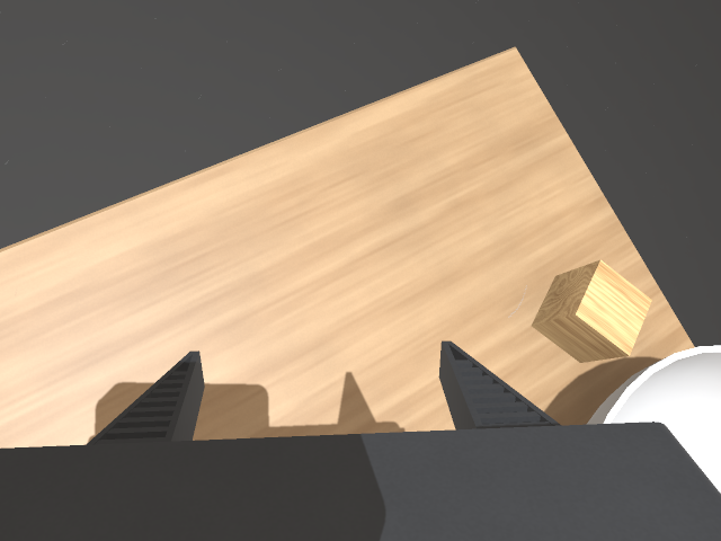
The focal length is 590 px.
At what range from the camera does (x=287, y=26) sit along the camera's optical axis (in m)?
1.182

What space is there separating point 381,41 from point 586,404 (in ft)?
3.591

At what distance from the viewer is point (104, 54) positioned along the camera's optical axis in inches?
40.68

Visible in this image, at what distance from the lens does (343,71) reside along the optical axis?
3.942 feet

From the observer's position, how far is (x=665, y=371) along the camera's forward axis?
0.936ft

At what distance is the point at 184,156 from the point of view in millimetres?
1040

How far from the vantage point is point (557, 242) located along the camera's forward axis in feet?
1.086

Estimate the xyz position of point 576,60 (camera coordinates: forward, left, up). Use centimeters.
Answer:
(143.7, -50.8, 49.8)

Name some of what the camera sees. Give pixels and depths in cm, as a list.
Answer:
- block (593, 313): 28.5 cm

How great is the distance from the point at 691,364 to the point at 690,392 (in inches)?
1.05

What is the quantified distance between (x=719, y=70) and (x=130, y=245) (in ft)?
5.832

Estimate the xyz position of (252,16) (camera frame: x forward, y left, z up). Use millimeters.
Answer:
(1160, 214, 504)

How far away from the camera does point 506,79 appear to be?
1.141 ft

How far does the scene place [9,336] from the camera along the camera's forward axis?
22.5cm

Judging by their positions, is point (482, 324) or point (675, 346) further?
point (675, 346)

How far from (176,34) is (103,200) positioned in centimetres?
35.9
